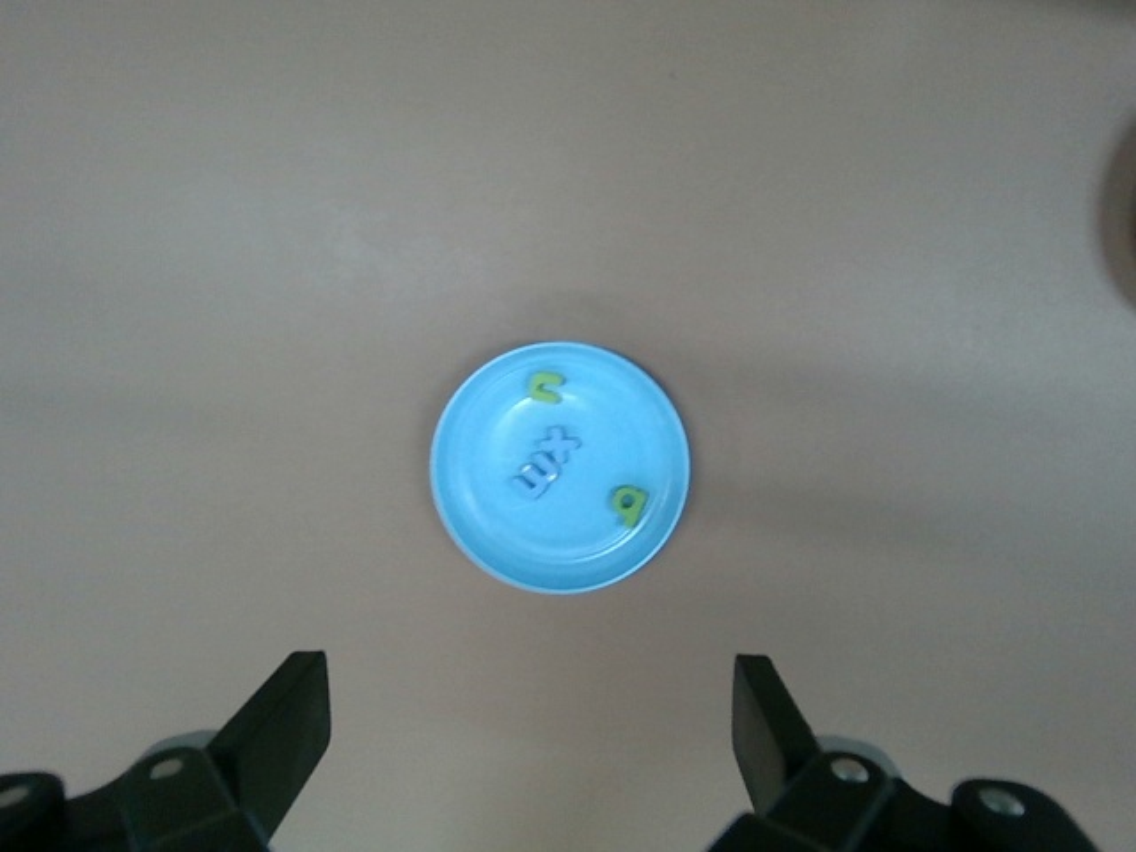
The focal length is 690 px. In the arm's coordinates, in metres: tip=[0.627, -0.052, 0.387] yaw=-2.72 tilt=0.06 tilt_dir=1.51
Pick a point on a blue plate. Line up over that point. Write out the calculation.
Blue plate: at (561, 453)
Spot straight below the gripper: (573, 445)
Gap right in the picture ≈ -0.009 m
Gap up in the picture ≈ -0.006 m
Picture right, in the arm's axes = (cos(yaw), sin(yaw)) = (cos(-2.72), sin(-2.72)) = (-0.912, -0.409)
Picture up, in the arm's axes = (-sin(yaw), cos(yaw)) = (0.409, -0.912)
Move = gap right · picture right + gap up · picture up = -0.009 · (-0.912, -0.409) + (-0.006) · (0.409, -0.912) = (0.006, 0.009) m
New position = tip + move = (0.627, -0.052) + (0.006, 0.009) = (0.633, -0.043) m
Distance to move = √(0.006² + 0.009²) = 0.011 m
Lined up before moving (within 0.02 m)? 0.011 < 0.02, so yes
